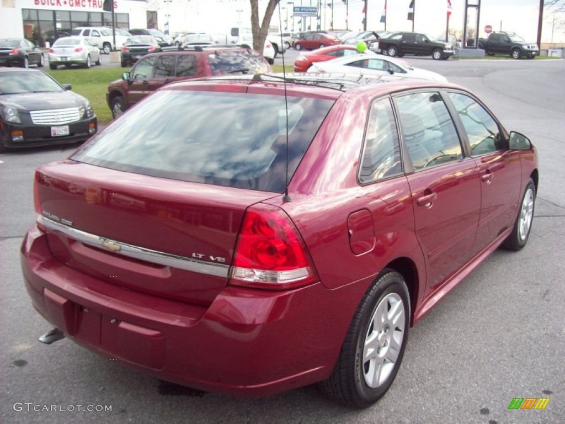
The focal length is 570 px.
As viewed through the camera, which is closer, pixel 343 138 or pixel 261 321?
pixel 261 321

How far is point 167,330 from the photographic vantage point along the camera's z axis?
2.44 m

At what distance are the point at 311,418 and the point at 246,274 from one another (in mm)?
948

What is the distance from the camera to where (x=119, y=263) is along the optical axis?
2.67 metres

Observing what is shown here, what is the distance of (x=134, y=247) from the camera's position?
8.55ft

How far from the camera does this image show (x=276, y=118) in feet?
9.80

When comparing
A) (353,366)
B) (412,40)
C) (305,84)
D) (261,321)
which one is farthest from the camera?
(412,40)

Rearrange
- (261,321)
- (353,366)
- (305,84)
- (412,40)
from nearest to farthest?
(261,321), (353,366), (305,84), (412,40)

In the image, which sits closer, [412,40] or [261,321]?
[261,321]

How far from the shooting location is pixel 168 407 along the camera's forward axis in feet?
9.62

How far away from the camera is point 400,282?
3045mm

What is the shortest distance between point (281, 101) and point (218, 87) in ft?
1.52

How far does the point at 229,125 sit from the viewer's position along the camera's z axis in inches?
118

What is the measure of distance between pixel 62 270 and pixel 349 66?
16.9m

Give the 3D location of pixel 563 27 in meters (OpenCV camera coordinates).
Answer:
(28.87, -18.99, 58.97)

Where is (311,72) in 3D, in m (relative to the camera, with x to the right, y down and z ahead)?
(0.20, -0.98, 4.03)

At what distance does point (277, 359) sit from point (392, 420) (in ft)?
2.77

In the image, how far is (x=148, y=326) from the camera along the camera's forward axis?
97.5 inches

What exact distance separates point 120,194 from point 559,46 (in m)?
80.7

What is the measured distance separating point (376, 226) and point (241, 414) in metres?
1.16

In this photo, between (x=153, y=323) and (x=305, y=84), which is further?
(x=305, y=84)

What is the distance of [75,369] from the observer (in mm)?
3266

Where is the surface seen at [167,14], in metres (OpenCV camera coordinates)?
(-11.69, -20.09, 58.22)
